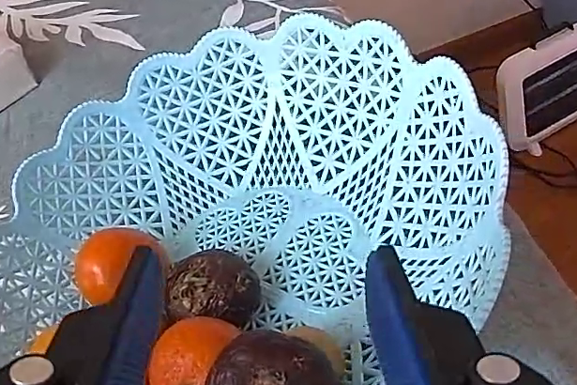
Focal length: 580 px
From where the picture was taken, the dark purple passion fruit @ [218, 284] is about 8.4 in away.
